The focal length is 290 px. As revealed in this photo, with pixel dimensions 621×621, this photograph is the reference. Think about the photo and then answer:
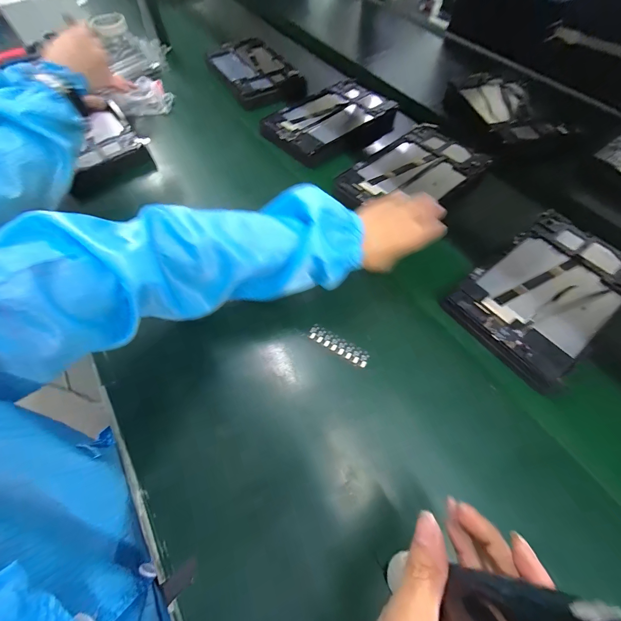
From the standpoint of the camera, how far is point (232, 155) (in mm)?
567

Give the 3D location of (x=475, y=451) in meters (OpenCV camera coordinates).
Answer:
(0.188, 0.161, 0.332)

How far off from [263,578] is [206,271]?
0.383 metres

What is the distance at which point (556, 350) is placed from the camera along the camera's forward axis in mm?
327

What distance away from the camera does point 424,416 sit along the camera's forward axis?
379 mm

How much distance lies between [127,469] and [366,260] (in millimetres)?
337

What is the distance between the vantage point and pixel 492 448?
32.5 cm

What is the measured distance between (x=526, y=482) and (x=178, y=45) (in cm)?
145.7

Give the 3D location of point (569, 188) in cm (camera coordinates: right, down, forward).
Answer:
(45.1, -21.3, 50.8)

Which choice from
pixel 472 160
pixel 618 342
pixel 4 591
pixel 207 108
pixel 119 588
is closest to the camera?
pixel 4 591

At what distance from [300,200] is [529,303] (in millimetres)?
307

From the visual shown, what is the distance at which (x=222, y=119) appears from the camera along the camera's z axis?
61.6 cm

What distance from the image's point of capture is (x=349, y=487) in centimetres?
39.6

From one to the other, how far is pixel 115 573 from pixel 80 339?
0.205m

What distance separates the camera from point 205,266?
285 millimetres

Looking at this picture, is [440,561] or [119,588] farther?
[119,588]

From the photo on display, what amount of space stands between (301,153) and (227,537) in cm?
59.8

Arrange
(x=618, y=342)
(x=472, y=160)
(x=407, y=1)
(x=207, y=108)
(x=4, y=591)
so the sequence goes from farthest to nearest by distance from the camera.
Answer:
1. (x=407, y=1)
2. (x=207, y=108)
3. (x=472, y=160)
4. (x=618, y=342)
5. (x=4, y=591)

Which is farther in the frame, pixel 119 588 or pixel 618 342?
pixel 618 342

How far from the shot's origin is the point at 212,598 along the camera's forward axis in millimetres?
354

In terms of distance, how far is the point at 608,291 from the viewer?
1.210ft

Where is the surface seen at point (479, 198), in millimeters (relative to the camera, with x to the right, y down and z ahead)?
(301, -200, 520)

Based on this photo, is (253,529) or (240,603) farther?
(253,529)
